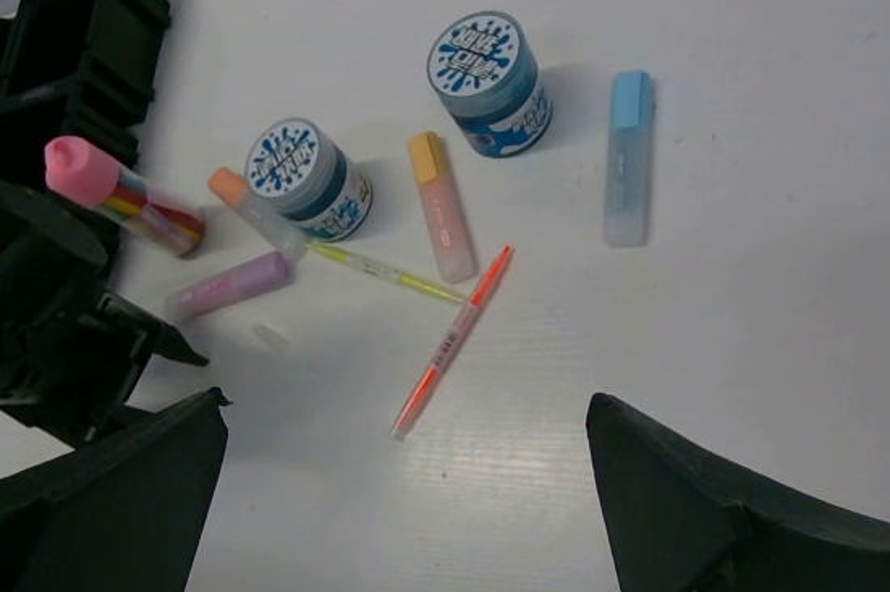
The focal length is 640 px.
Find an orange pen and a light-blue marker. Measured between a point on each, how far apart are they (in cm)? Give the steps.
Orange pen: pixel (470, 314), depth ≈ 40.8 cm
Light-blue marker: pixel (631, 120), depth ≈ 38.8 cm
Offset in the image plane ≈ 15.4 cm
Depth offset = 40.8 - 38.8 = 2.0 cm
Distance = sqrt(offset in the image plane^2 + depth offset^2) = sqrt(15.4^2 + 2.0^2) = 15.5 cm
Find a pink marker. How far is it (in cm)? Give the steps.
Location: (88, 177)
Edge pixels: (45, 151), (200, 241)
Apparent size = sqrt((200 - 45)^2 + (241 - 151)^2) = 179 px
True size ≈ 13.0 cm
Distance = focal length * true size / apparent size = 640 * 13.0 / 179 = 46.5 cm
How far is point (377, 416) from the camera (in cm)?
42.0
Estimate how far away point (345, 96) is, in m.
0.516
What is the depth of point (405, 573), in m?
0.382
